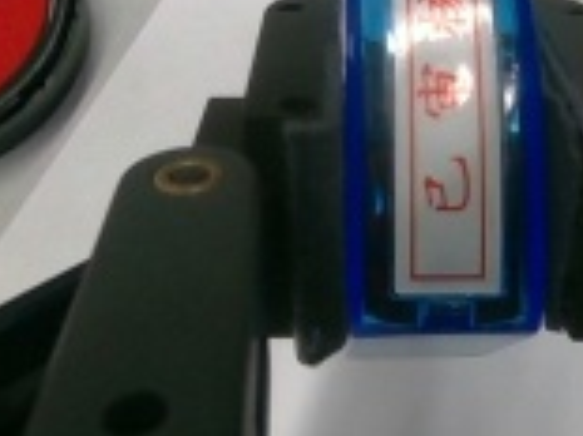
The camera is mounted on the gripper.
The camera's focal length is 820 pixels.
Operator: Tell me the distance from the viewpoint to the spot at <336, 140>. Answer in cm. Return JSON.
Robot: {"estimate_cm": 8.6}
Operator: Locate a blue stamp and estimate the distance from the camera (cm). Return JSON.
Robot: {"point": [438, 137], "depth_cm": 9.2}
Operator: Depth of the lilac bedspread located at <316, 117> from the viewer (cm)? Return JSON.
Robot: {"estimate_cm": null}
